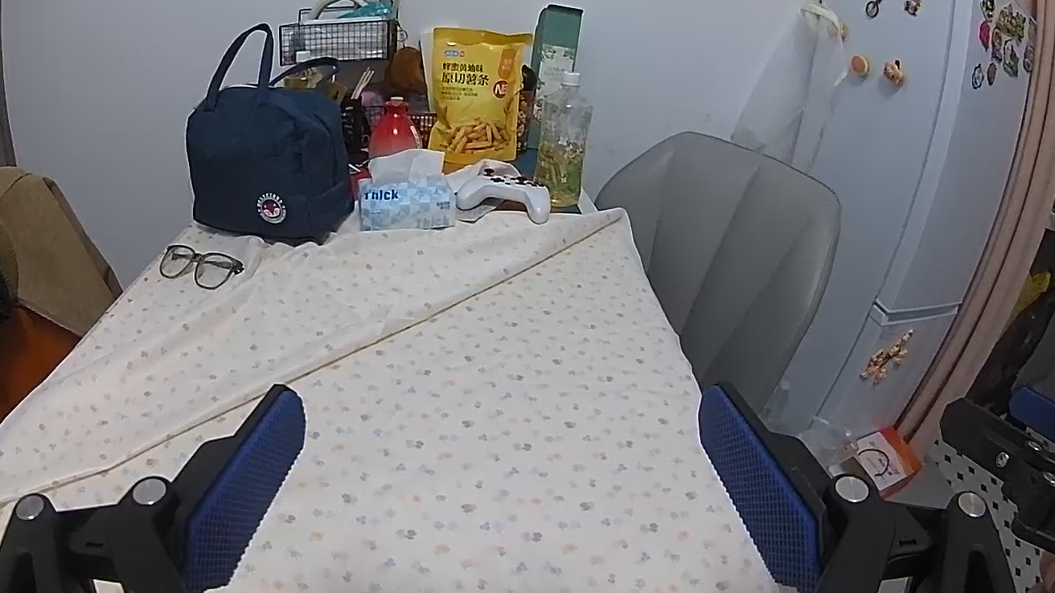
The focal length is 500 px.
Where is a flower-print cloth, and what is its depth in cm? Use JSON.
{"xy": [468, 442], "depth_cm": 38.7}
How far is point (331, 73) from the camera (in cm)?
71.4
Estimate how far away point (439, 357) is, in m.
0.480
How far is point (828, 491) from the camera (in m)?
0.064
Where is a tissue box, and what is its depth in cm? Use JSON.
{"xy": [408, 207], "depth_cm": 68.8}
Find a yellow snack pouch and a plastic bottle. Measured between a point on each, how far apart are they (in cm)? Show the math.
Yellow snack pouch: at (480, 91), depth: about 97.0 cm
Plastic bottle: at (564, 139), depth: about 81.2 cm
Offset in the image plane: about 20.2 cm
Depth offset = 97.0 - 81.2 = 15.8 cm
Distance = sqrt(offset in the image plane^2 + depth offset^2) = sqrt(20.2^2 + 15.8^2) = 25.6 cm
